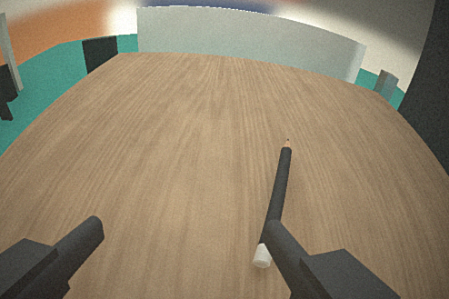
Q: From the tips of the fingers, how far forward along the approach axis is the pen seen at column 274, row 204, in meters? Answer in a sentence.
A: Along the gripper's pointing direction, the pen seen at column 274, row 204 lies ahead of the fingertips by 0.038 m.
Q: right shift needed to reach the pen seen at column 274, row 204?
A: Yes.
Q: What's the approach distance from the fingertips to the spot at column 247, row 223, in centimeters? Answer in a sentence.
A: The axial distance from the jaws to the spot at column 247, row 223 is 3.7 cm.
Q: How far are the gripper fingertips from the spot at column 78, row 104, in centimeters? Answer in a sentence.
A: Measured from the fingertips, the spot at column 78, row 104 is 25.0 cm away.
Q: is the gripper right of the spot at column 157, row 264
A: Yes.
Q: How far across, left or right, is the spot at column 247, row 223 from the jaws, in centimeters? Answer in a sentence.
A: The sideways correction needed to align the end effector with the spot at column 247, row 223 is 4.2 cm to the right.
